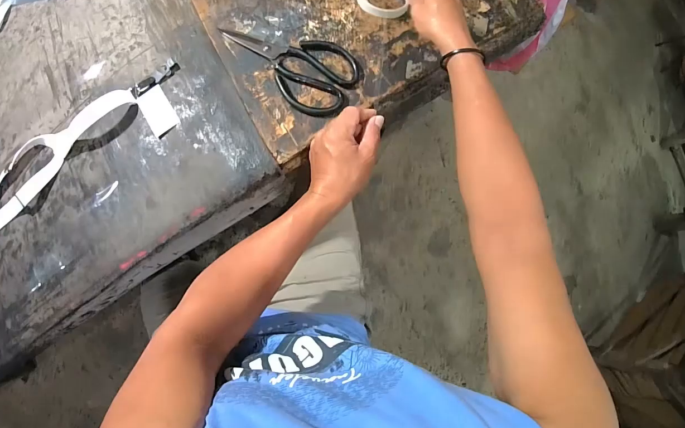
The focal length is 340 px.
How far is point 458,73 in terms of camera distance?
13.64 inches

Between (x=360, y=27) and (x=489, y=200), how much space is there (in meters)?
0.324

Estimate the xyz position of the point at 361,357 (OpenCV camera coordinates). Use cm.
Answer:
(2.0, 14.1, 31.4)

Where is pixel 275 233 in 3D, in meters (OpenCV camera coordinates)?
(-0.070, 0.021, 0.354)

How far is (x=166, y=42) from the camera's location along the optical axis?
426 mm

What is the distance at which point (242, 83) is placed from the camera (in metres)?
0.438

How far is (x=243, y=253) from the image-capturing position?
34.2 cm

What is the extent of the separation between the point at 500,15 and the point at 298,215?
0.494 m

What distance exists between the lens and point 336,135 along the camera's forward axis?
373 millimetres

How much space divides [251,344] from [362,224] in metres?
0.891

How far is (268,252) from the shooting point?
34.2 cm

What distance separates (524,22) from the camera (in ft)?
1.652

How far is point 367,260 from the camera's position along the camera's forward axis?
1231 millimetres

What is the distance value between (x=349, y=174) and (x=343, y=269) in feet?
0.751

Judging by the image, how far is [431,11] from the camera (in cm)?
35.2

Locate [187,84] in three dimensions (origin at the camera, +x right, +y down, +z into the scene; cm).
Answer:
(-22.1, -18.3, 42.8)
